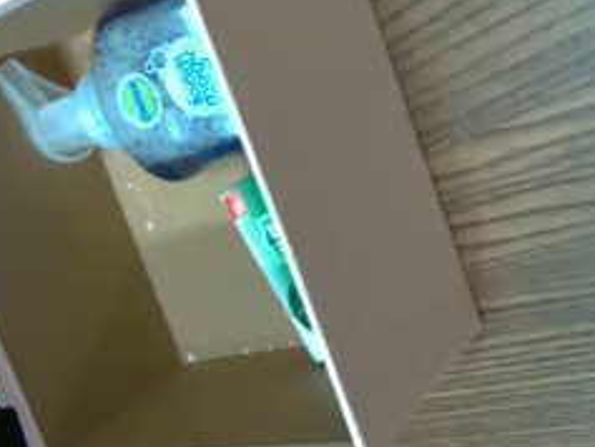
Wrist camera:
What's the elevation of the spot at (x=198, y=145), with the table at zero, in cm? 4.3 cm.
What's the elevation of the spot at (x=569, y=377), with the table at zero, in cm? 0.0 cm.
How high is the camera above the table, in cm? 29.8 cm.
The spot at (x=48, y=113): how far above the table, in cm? 3.7 cm.
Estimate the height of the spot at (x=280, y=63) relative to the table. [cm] 7.6 cm.
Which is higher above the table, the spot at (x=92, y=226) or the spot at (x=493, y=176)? The spot at (x=92, y=226).
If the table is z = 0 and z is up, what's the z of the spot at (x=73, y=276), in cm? 4.4 cm.
